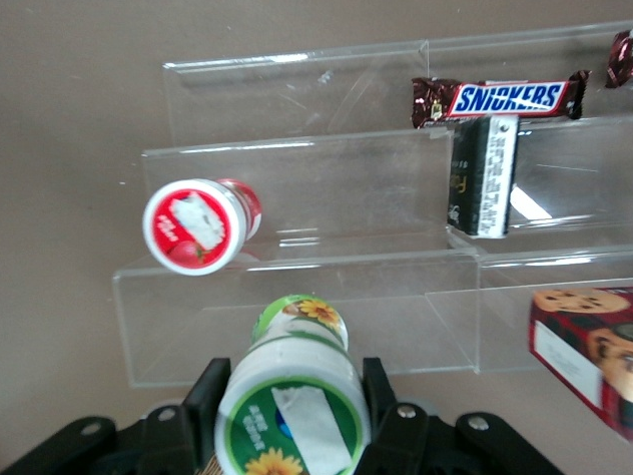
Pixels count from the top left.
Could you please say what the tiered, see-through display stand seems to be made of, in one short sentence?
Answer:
It seems to be made of clear plastic.
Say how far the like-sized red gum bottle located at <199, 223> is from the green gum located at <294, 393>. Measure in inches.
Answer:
4.8 inches
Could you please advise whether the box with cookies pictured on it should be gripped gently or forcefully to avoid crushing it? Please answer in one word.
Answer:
Gently
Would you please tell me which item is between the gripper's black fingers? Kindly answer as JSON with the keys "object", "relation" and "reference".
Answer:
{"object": "white container with a green label", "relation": "between", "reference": "black gripper fingers"}
